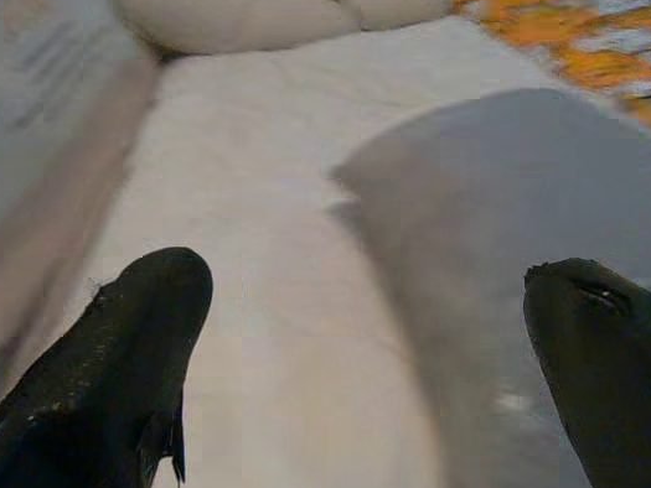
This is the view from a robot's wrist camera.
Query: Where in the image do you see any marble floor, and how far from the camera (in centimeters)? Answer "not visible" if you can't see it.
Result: not visible
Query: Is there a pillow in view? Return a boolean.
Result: True
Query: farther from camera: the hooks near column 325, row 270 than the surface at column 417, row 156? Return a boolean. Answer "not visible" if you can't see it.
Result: not visible
